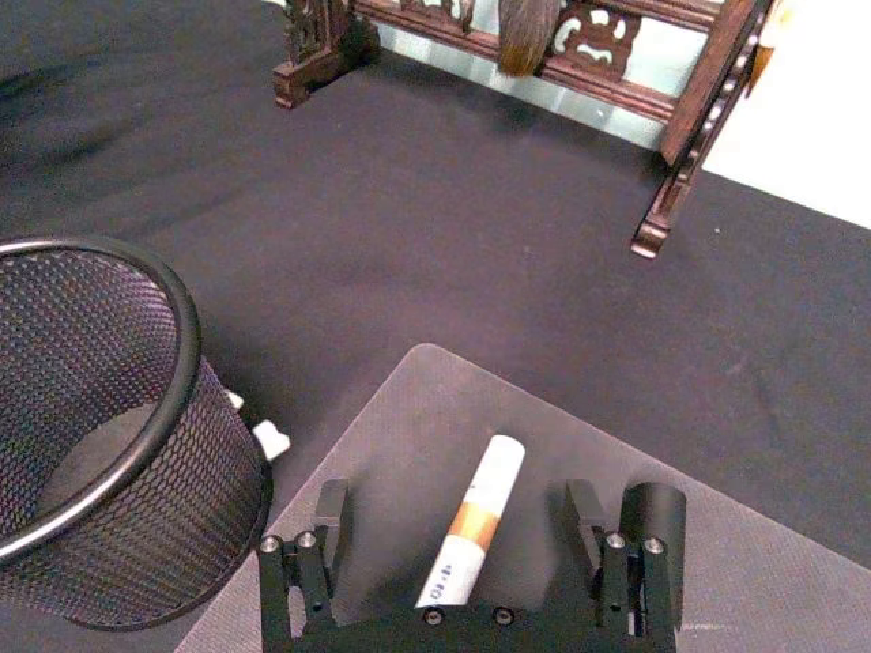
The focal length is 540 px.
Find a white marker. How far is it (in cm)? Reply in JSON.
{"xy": [460, 557], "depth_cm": 17.7}
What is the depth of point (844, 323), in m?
0.26
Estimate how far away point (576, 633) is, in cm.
10.8
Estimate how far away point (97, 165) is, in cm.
31.5
